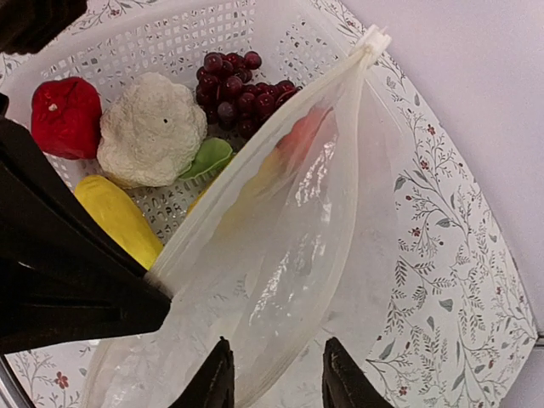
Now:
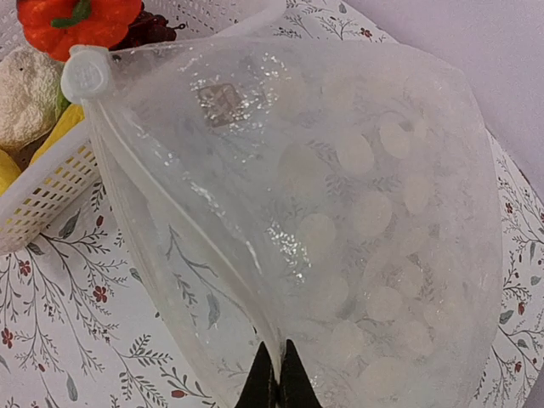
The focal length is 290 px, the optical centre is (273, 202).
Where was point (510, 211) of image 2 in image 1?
[499, 293]
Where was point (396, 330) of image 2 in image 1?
[411, 369]
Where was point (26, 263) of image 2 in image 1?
hidden
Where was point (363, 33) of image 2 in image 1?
[429, 130]
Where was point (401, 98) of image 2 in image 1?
[446, 197]
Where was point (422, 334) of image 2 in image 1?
[425, 374]
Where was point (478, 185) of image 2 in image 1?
[482, 272]
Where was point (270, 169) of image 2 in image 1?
[357, 251]
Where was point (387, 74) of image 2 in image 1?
[440, 174]
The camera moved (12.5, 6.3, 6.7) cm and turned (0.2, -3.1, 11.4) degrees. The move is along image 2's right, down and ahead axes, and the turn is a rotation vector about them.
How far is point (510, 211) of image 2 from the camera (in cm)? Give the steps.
Same point in image 1: (499, 293)
Lens distortion: too large to triangulate
Depth ≈ 28.2 cm
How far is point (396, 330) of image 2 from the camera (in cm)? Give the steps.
Same point in image 1: (411, 369)
Lens distortion: too large to triangulate
Depth ≈ 22.6 cm
